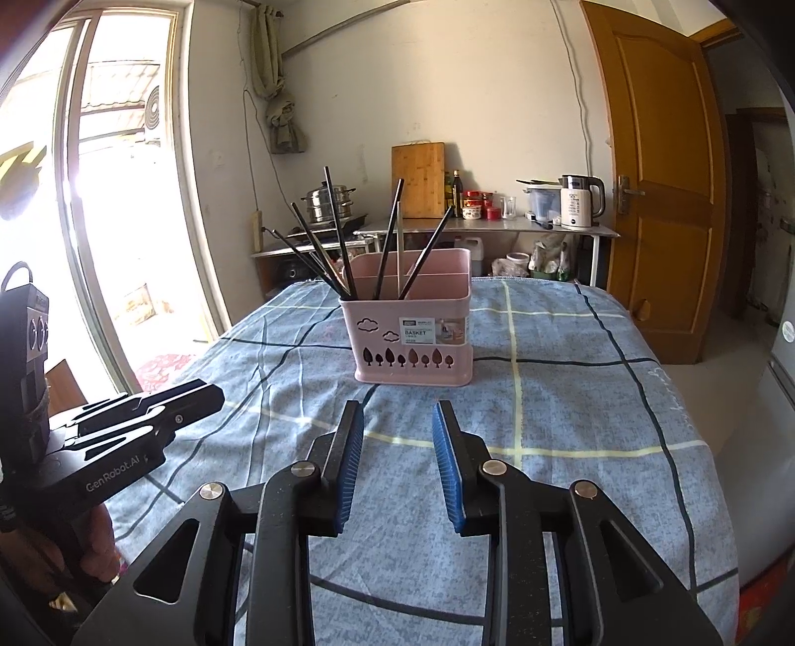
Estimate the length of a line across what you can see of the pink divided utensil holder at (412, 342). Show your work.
Real span ≈ 13.8 cm
Edges: (345, 320), (468, 316)
Apparent span = √((468 − 345)² + (320 − 316)²) = 123 px
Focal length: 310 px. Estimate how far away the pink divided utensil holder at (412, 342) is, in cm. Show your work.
Depth = focal length × real span / apparent span = 310 × 13.8 / 123 = 34.8 cm
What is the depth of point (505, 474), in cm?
7.4
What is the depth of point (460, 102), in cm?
129.6
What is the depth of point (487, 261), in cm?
161.7
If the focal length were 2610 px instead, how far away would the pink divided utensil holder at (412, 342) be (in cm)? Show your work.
Depth = focal length × real span / apparent span = 2610 × 13.8 / 123 = 292.8 cm
